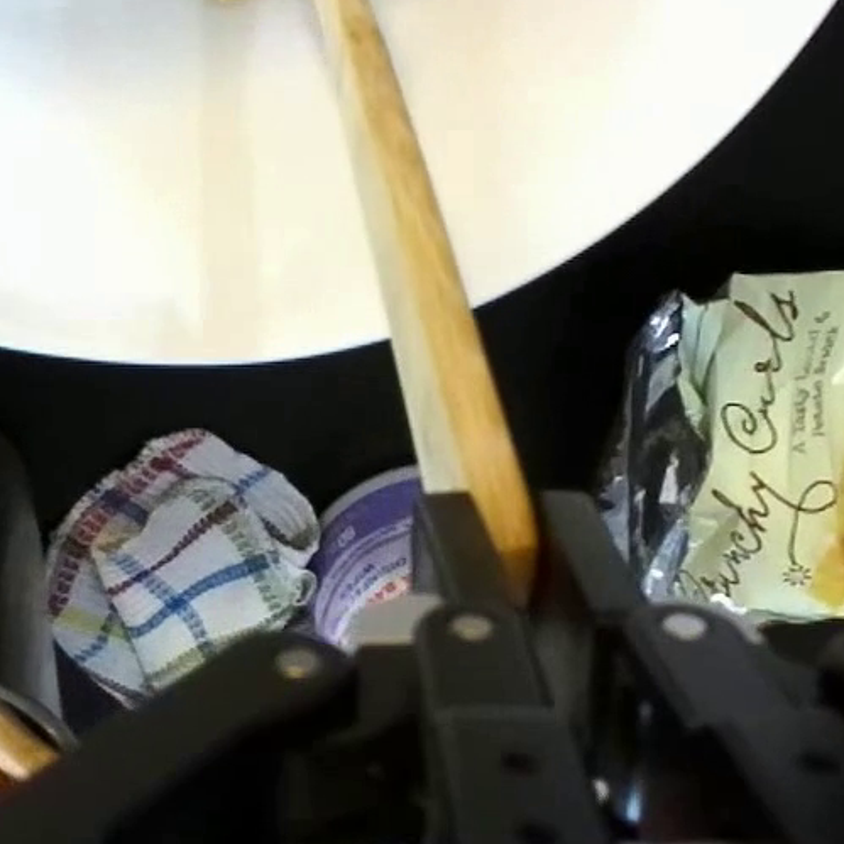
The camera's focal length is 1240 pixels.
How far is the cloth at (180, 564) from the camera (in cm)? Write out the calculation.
Physical size ≈ 13.2 cm
Edges: (80, 665), (273, 472)
Size in the image = sqrt((273 - 80)^2 + (665 - 472)^2) = 273 px
Distance = focal length * physical size / size in the image = 1240 * 13.2 / 273 = 60.0 cm
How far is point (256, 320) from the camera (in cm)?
31.8
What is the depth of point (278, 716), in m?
0.113
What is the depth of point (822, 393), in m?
0.547
